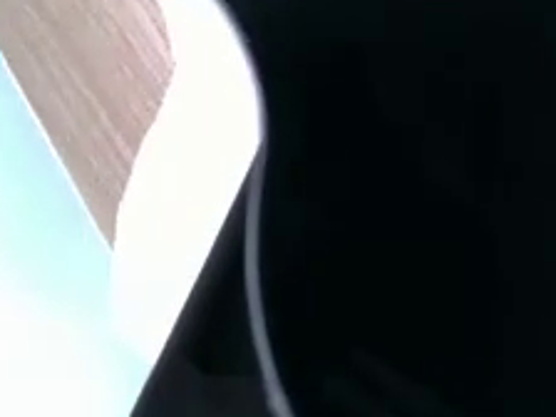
the spot at pixel column 73, row 13 vs the spot at pixel column 204, row 135, which is further away
Answer: spot at pixel column 73, row 13
Is the spot at pixel column 209, row 179 nearer the camera than the spot at pixel column 122, row 31, or is it the reverse?
Answer: spot at pixel column 209, row 179
What is the depth value of the spot at pixel column 142, row 45 in centimeters?
Answer: 36.9
For the spot at pixel column 184, row 259 and the spot at pixel column 120, row 43, whose distance to the camera is larger?
Answer: spot at pixel column 120, row 43
Compute the norm of the vector from the spot at pixel column 120, row 43 to the spot at pixel column 73, row 13. Measure in centimeters.
Answer: 4.0
what is distance between the spot at pixel column 184, row 259 and the spot at pixel column 204, row 135
Measure in centimeters.
Answer: 3.8
Not the pixel distance, the real one: how far is the spot at pixel column 209, row 179 from the spot at pixel column 122, row 31 in centimeters?
Answer: 16.7
